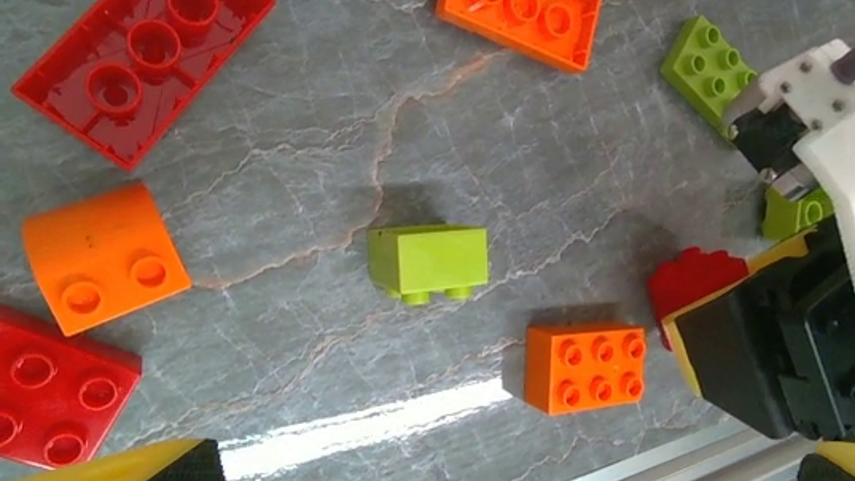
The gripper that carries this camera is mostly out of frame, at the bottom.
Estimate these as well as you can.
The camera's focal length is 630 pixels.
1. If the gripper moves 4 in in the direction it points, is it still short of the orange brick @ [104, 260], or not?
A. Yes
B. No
B
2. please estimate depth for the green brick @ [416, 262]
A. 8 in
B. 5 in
A
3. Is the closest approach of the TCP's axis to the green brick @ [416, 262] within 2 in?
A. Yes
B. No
A
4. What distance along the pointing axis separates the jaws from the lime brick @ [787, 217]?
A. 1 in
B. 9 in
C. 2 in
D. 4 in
B
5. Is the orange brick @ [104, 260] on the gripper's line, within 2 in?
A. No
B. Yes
A
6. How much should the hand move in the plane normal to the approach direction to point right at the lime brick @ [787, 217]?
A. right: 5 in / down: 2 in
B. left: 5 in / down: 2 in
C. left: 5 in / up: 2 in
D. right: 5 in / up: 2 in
A
